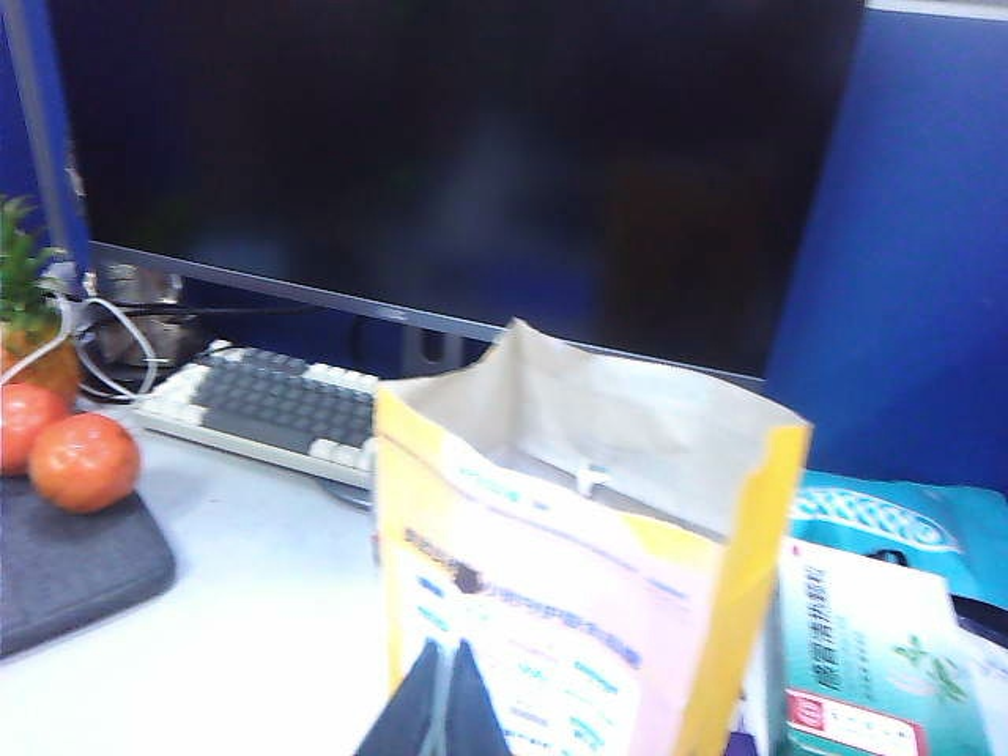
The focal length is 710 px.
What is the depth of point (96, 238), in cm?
67.2
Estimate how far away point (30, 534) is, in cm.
55.0
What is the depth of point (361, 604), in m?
0.551
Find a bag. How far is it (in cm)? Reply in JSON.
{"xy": [583, 504], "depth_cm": 23.6}
